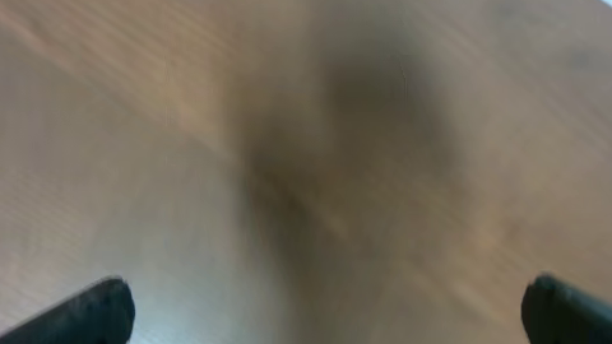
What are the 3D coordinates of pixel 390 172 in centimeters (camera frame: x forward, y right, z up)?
(30.2, 6.3, 0.0)

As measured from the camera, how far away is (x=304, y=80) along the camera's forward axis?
1.005 ft

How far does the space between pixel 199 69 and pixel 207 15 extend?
1.73 inches

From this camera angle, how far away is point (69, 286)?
0.248 meters

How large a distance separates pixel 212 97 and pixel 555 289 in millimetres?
250

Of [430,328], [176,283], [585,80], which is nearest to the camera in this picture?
[176,283]

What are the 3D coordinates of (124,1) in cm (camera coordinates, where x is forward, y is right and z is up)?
(29.5, -12.9, 12.1)

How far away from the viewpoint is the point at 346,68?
316 millimetres

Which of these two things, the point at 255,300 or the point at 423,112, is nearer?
the point at 255,300

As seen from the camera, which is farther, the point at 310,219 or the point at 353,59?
the point at 353,59

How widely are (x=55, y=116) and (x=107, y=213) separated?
0.235 ft

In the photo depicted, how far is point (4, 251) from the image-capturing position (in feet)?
0.810

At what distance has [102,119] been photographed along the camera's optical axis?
274 mm

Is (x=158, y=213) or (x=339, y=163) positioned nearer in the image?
(x=158, y=213)

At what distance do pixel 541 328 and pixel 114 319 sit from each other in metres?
0.091

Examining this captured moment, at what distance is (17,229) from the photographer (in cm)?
25.0

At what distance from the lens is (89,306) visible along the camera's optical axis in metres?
0.082

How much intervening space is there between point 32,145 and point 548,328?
0.286 metres

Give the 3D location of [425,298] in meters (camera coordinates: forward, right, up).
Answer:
(0.285, 0.083, -0.087)

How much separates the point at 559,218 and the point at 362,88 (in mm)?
189

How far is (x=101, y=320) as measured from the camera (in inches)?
3.38

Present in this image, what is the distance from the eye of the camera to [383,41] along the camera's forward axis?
32.8 cm

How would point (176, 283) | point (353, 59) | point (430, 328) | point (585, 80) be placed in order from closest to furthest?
1. point (176, 283)
2. point (430, 328)
3. point (353, 59)
4. point (585, 80)
